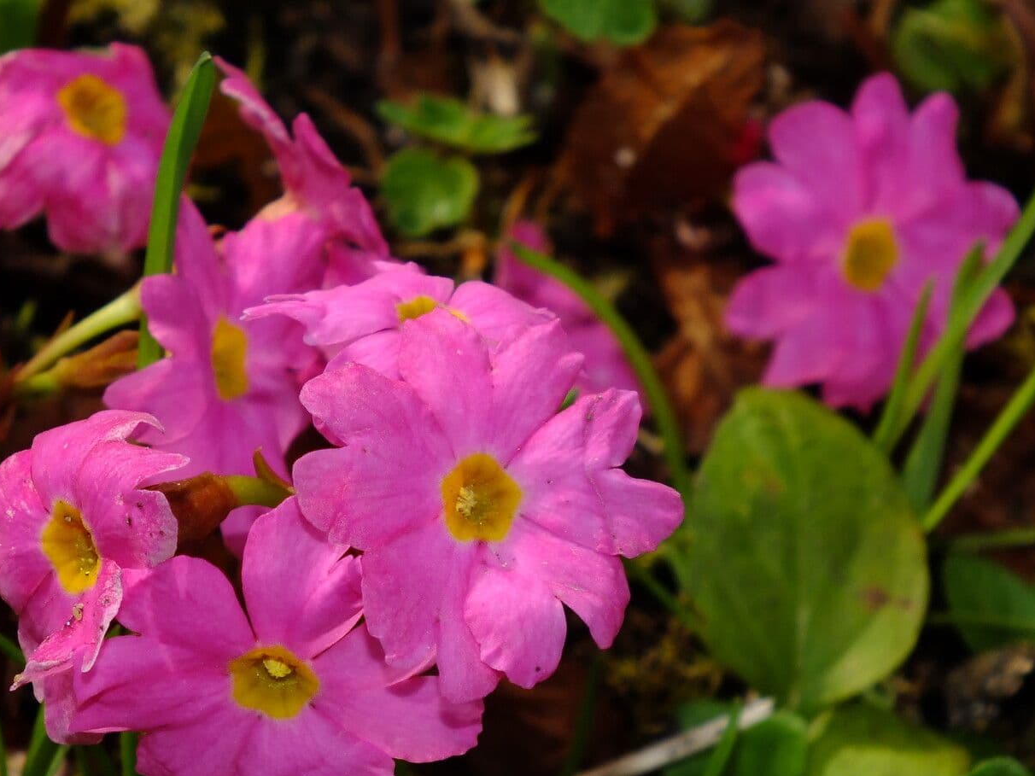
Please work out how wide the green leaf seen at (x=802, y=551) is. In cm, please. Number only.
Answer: 2.1
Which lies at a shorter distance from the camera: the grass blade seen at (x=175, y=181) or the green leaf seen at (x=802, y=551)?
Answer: grass blade
